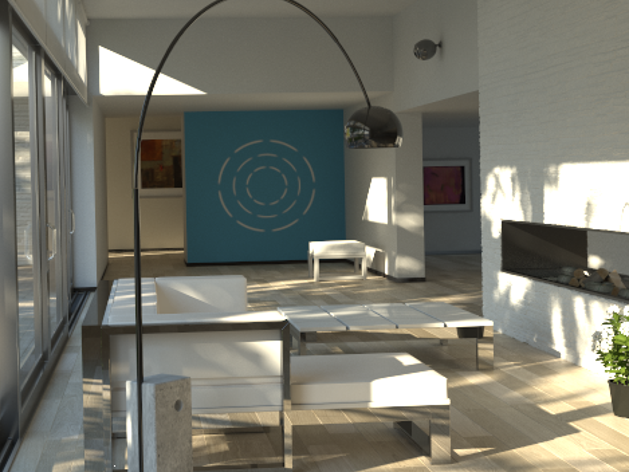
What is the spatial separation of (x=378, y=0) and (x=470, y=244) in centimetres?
693

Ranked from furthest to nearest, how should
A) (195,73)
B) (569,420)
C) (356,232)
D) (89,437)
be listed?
(356,232)
(195,73)
(569,420)
(89,437)

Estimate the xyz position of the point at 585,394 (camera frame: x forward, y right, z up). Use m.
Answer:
(6.69, 1.49, -0.87)

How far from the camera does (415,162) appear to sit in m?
13.7

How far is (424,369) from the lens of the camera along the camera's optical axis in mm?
5333

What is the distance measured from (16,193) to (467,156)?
12950mm

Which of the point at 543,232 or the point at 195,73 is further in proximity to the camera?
the point at 195,73

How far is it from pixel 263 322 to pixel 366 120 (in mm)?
1209

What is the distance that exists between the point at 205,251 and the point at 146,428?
12.4m

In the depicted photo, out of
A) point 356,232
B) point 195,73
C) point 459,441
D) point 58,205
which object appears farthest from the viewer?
point 356,232

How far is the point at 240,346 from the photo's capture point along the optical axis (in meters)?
4.98

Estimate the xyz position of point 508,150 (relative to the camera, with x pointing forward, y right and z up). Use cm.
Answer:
(898, 145, 64)

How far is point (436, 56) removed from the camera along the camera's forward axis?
1167cm

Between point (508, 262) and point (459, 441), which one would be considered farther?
point (508, 262)

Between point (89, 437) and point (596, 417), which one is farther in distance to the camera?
point (596, 417)

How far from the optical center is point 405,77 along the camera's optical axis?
1303 centimetres

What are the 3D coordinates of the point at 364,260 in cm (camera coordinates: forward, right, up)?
(1420, 58, -29)

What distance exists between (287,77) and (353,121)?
796cm

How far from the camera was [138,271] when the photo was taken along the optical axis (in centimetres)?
443

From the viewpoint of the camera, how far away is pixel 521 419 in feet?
19.9

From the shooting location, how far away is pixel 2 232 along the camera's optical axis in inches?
221

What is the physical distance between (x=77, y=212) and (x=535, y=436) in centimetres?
847

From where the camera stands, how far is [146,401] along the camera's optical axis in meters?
4.44
